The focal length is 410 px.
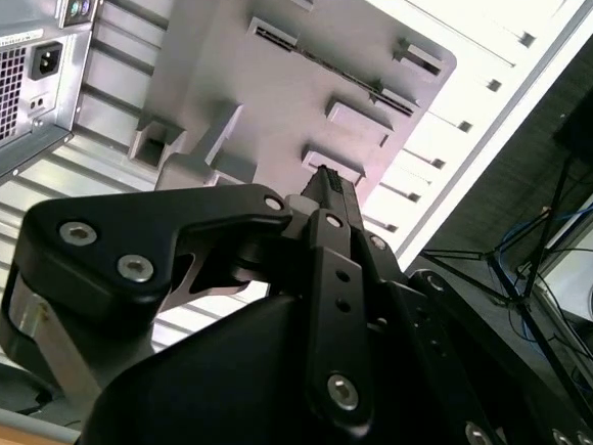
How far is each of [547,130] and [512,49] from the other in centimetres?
103.2

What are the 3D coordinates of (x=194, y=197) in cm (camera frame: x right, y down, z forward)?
(-2.6, -0.6, 10.3)

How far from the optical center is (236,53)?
1.059 ft

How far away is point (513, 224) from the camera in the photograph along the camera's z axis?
1.34 meters

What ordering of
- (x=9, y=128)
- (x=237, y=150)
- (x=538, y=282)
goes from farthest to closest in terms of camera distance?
(x=538, y=282) → (x=237, y=150) → (x=9, y=128)

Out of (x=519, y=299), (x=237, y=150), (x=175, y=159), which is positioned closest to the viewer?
(x=175, y=159)

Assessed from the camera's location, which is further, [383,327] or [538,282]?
[538,282]

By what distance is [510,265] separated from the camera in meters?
1.38

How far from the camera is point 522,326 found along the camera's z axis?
1.53m

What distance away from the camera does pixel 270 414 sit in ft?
0.21

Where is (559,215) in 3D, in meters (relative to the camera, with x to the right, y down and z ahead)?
(0.751, -0.020, 1.137)

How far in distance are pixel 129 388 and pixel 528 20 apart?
1.207 ft

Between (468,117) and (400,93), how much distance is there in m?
0.07

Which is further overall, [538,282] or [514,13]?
[538,282]

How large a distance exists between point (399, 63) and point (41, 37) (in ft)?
0.83

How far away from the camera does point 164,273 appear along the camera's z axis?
0.256ft

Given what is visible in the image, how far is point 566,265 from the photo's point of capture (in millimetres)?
1264

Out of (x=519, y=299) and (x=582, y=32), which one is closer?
(x=582, y=32)

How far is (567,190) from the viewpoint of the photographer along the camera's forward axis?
1.20 m

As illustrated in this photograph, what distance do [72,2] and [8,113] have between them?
0.294ft

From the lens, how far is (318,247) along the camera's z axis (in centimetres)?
10.4

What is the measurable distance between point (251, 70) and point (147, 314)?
11.42 inches

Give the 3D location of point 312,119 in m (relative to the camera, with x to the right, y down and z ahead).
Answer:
(0.014, -0.089, 0.347)
